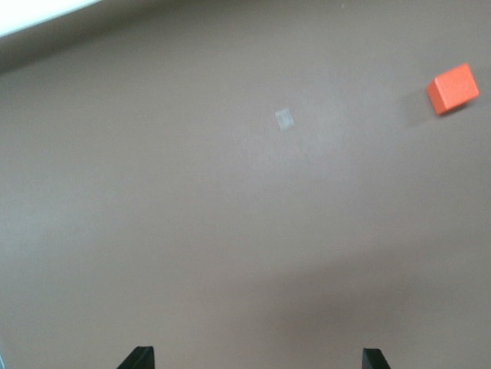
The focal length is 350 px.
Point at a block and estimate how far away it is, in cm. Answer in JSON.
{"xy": [454, 88], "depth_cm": 50.7}
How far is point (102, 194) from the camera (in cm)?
64.2
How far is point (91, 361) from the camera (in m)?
0.685
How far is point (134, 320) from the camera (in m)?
0.663
